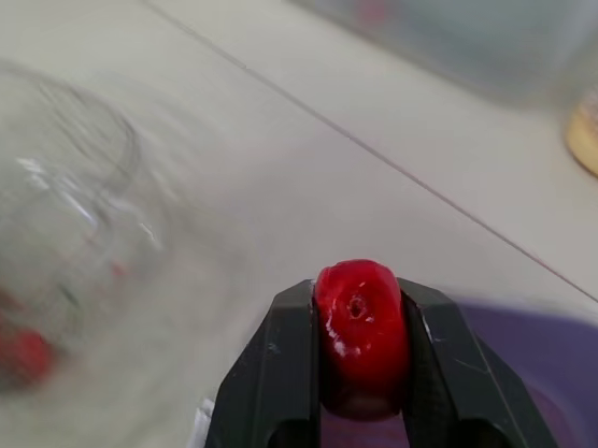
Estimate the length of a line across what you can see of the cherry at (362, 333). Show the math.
Actual size ≈ 2.9 cm
Endpoints: (357, 260), (369, 420)
Apparent size = sqrt((369 - 357)^2 + (420 - 260)^2) = 160 px
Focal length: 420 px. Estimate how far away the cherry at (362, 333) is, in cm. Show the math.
Depth = focal length * actual size / apparent size = 420 * 2.9 / 160 = 7.6 cm
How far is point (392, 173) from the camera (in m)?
0.279
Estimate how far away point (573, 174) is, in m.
0.273
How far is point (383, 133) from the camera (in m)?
0.299
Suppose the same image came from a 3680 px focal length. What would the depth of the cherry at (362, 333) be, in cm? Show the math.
Depth = focal length * actual size / apparent size = 3680 * 2.9 / 160 = 66.7 cm
